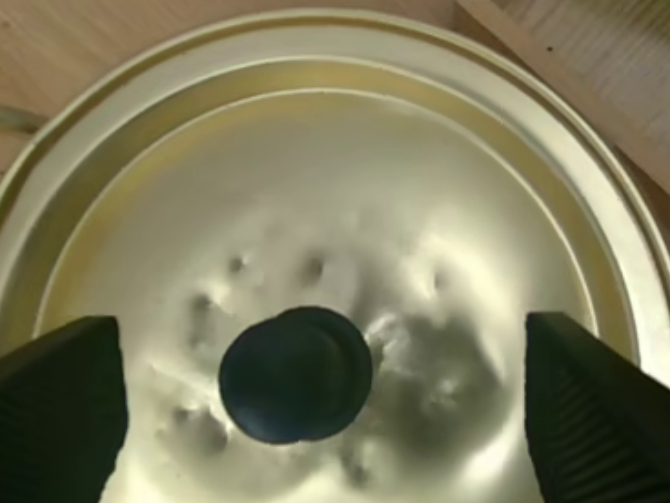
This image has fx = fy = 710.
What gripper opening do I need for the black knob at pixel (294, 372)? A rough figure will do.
3 cm
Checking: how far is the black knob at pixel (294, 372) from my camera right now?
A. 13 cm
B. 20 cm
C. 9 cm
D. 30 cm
A
